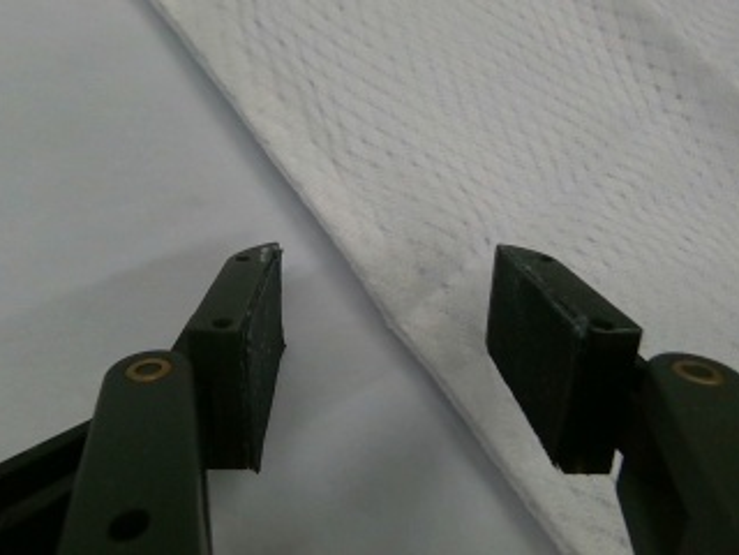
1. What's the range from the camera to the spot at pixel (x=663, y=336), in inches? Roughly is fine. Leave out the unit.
5
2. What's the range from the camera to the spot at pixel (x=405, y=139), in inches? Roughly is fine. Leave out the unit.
5
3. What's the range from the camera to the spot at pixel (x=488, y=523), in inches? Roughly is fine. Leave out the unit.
4
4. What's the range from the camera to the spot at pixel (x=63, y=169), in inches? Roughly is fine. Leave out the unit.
4
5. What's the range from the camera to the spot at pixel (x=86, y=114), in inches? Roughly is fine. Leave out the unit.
4
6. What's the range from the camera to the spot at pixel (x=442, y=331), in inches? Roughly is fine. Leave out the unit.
5
